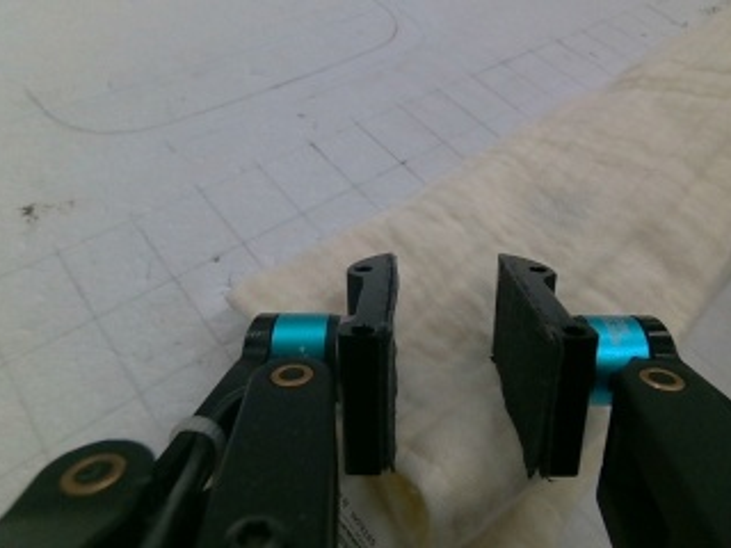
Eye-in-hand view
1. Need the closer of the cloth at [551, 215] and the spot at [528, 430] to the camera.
The spot at [528, 430].
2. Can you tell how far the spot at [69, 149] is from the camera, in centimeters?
15.5 cm.
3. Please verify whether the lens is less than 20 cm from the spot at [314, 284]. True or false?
True.
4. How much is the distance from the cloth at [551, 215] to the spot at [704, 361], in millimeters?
58 mm.
